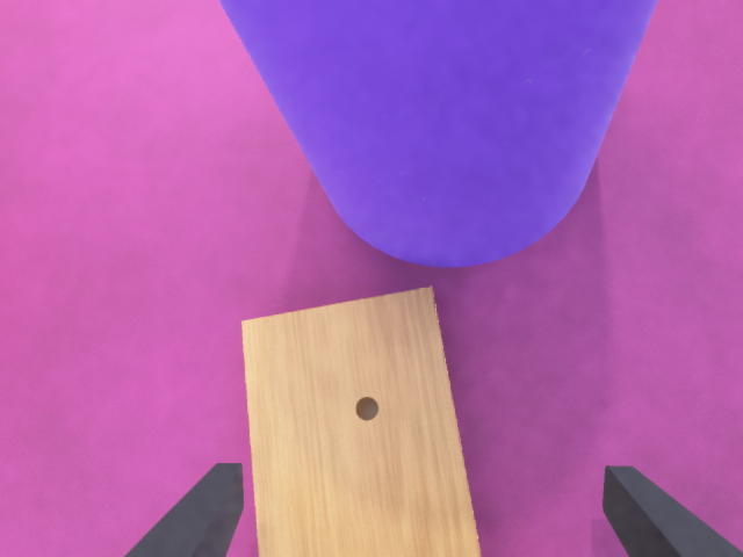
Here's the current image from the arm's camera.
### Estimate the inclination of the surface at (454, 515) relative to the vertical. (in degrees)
90

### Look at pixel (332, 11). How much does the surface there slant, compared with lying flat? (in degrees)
90

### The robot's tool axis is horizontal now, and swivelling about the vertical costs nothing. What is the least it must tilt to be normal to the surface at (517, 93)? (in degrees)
1

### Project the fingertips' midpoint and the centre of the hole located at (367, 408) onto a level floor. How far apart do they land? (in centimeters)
3

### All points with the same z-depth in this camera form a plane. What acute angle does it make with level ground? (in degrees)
20

